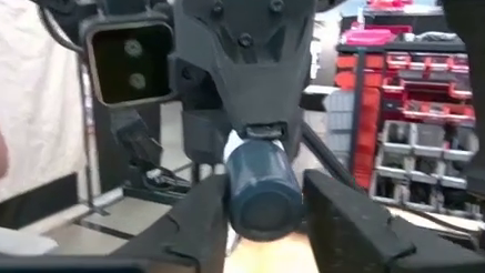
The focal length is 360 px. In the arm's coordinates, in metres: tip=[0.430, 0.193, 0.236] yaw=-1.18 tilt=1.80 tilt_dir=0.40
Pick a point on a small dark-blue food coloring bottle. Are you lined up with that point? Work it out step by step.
Small dark-blue food coloring bottle: pixel (262, 192)
Where the gripper would land if lowered straight down: (267, 183)
Error right in the image ≈ -0.003 m
Error up in the image ≈ -0.014 m
Image right, in the arm's axes = (cos(yaw), sin(yaw)) = (cos(-1.18), sin(-1.18)) = (0.381, -0.925)
Image up, in the arm's axes = (-sin(yaw), cos(yaw)) = (0.925, 0.381)
Move = error right × image right + error up × image up = -0.003 × (0.381, -0.925) + (-0.014) × (0.925, 0.381) = (-0.014, -0.003) m
Goal = tip + move = (0.430, 0.193) + (-0.014, -0.003) = (0.416, 0.190) m
Length of the move = √((-0.014)² + (-0.003)²) = 0.014 m
Lined up (within 0.02 m)? 0.014 < 0.02, so yes
